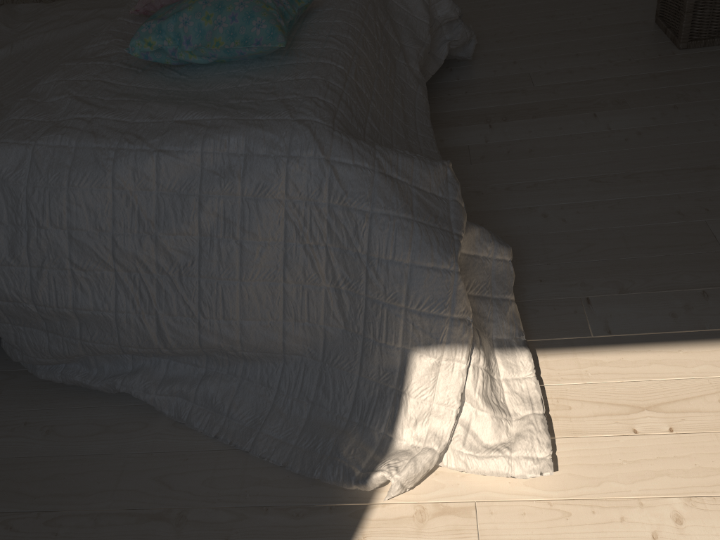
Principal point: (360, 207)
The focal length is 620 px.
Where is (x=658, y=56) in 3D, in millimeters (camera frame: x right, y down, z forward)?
(1046, -529, 2175)

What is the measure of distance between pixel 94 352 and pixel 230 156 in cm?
50

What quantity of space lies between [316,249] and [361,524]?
471mm

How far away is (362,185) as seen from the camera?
43.3 inches

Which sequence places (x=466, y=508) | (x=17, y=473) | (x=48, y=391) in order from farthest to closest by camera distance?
(x=48, y=391), (x=17, y=473), (x=466, y=508)

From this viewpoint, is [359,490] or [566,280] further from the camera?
[566,280]

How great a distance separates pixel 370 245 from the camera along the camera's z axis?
1093mm

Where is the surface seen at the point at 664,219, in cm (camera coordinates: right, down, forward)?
(74, 3, 151)

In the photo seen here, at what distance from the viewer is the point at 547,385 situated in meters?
1.20

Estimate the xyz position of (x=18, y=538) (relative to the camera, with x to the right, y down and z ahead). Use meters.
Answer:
(-0.61, 0.59, 1.11)

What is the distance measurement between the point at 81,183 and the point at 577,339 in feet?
3.32

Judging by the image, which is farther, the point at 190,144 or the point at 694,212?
the point at 694,212

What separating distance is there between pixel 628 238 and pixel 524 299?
1.04 ft

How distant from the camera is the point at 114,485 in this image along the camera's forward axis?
1168 millimetres

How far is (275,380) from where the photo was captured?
1239mm

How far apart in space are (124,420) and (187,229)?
1.49 feet

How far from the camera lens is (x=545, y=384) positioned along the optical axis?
120 cm

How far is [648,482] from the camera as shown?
102 centimetres

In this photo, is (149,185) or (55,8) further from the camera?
(55,8)

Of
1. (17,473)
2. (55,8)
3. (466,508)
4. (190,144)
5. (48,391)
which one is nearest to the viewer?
(466,508)

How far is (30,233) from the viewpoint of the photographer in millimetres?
1158

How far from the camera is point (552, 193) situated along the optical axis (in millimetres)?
1661

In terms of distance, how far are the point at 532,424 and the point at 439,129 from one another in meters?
1.13
